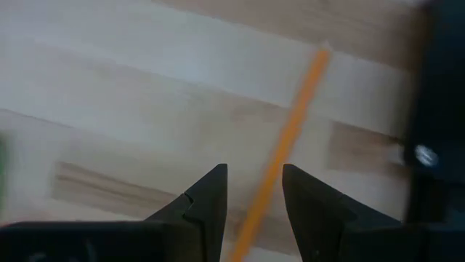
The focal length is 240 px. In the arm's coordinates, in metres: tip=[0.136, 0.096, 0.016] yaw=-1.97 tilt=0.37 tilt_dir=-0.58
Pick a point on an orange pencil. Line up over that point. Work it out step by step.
Orange pencil: pixel (285, 138)
Where the gripper would land: (246, 163)
Error right in the image ≈ 0.025 m
Error up in the image ≈ 0.016 m
Image right, in the arm's axes = (cos(yaw), sin(yaw)) = (cos(-1.97), sin(-1.97)) = (-0.389, -0.921)
Image up, in the arm's axes = (-sin(yaw), cos(yaw)) = (0.921, -0.389)
Move = error right * image right + error up * image up = 0.025 * (-0.389, -0.921) + 0.016 * (0.921, -0.389) = (0.005, -0.029) m
New position = tip + move = (0.136, 0.096) + (0.005, -0.029) = (0.141, 0.067) m
Distance to move = sqrt(0.005^2 + (-0.029)^2) = 0.029 m
Lined up before moving (within 0.02 m)? 0.029 >= 0.02, so no
